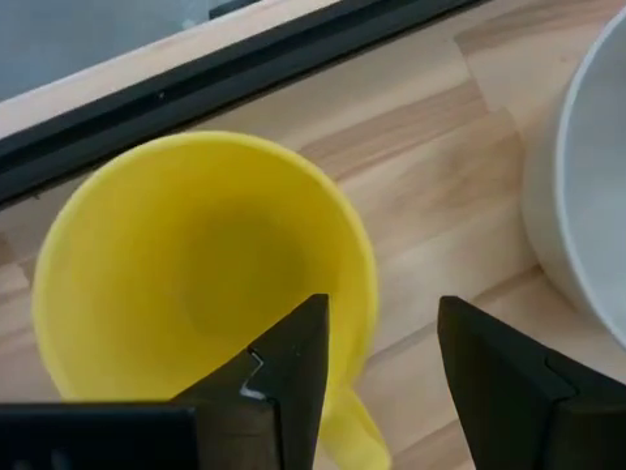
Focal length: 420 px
**Question:** From this vantage point, how far off is point column 28, row 341 (mm)?
**Answer:** 196

**Question:** Does the camera see point column 309, row 357 at a greater distance than point column 218, row 68?
**Answer:** no

**Question:** Depth of point column 89, row 97 from the viewer (mm)?
**Answer:** 188

**Question:** Measure point column 28, row 341 to point column 269, row 231, straight line. (in mm)
**Answer:** 119

**Question:** distance camera point column 269, row 231
(in mm)
**Answer:** 182

**Question:** Tell me how far into the scene point column 526, row 169 sits, measured from the camera. (in mm)
**Answer:** 197

**Question:** From where this photo was taken, how far away is point column 477, row 30 (mm)?
**Answer:** 216

